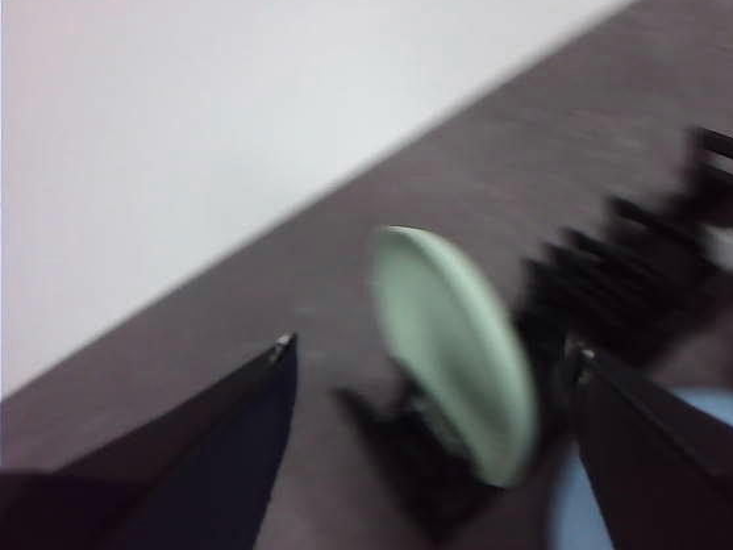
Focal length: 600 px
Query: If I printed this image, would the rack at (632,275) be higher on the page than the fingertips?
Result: Yes
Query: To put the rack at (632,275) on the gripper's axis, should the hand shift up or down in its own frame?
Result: Down
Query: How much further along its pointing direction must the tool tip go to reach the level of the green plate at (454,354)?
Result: 28.6 centimetres
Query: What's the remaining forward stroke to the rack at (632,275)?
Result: 30.5 centimetres
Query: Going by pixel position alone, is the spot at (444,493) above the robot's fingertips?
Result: No
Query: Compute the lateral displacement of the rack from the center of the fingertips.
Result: Right: 15.5 centimetres
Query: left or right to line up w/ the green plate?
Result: Right
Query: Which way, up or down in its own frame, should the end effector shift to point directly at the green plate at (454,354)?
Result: Down
